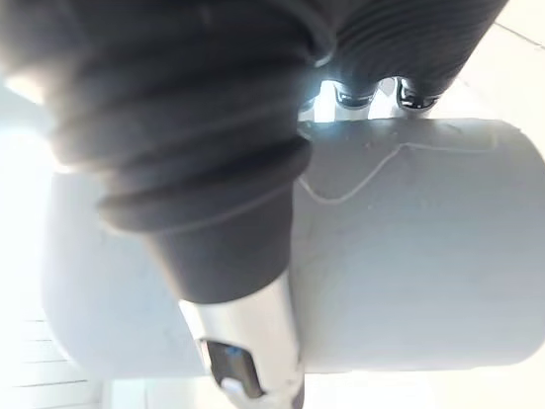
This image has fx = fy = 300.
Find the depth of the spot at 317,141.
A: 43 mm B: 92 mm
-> B: 92 mm
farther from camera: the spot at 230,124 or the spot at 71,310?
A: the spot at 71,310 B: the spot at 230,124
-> A: the spot at 71,310
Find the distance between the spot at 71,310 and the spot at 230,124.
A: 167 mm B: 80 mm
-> B: 80 mm
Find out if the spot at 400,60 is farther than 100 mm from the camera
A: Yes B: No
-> B: No
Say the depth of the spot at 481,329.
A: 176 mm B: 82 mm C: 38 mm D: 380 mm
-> B: 82 mm
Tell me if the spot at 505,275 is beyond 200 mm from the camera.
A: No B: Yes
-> A: No
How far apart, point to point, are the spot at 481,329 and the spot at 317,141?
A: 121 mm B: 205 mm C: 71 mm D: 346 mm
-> C: 71 mm
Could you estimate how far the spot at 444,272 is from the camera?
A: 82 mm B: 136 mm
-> A: 82 mm
